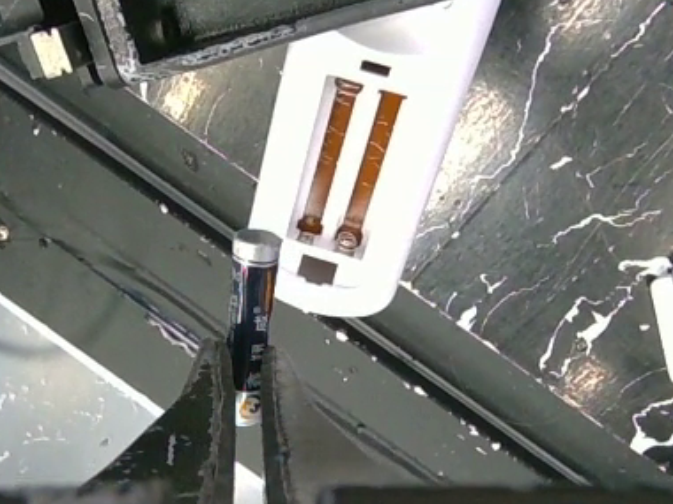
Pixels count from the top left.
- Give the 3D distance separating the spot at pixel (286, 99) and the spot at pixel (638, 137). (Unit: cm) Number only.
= 17.8
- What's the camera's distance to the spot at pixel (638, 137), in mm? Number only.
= 291
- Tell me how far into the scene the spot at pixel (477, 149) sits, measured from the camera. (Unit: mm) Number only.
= 308
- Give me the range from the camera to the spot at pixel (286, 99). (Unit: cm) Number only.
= 17.3
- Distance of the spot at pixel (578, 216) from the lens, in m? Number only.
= 0.310
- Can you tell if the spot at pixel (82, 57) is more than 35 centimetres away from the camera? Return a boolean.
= false
